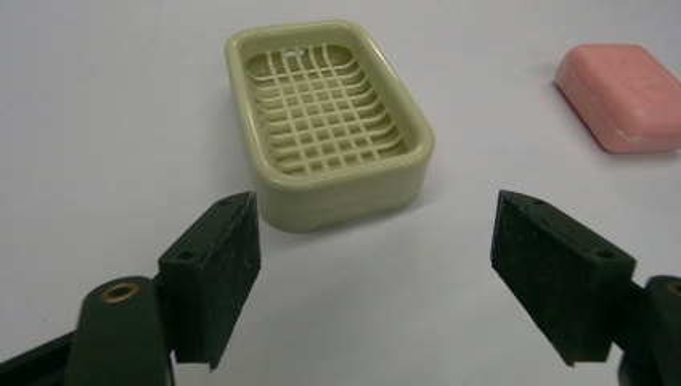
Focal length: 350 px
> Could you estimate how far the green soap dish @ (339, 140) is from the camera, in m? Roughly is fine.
0.18
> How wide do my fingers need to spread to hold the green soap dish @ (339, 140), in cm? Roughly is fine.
8
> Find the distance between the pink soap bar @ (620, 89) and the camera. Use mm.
201
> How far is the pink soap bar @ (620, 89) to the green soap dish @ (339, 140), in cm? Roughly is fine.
17
